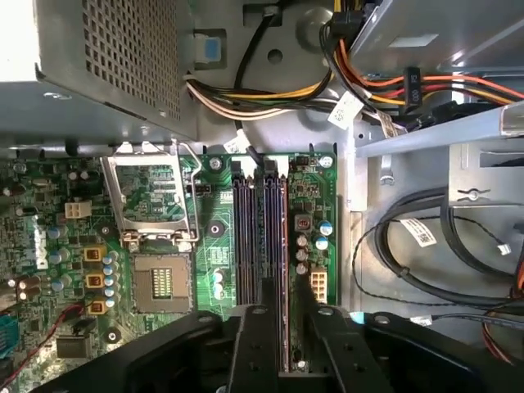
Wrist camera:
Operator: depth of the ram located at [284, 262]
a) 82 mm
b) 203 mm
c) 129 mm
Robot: b
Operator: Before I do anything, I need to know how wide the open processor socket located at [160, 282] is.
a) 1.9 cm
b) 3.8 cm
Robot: b
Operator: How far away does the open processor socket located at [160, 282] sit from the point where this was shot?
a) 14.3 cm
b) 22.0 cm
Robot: b
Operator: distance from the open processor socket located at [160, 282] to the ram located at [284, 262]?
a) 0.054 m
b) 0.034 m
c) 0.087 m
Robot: c
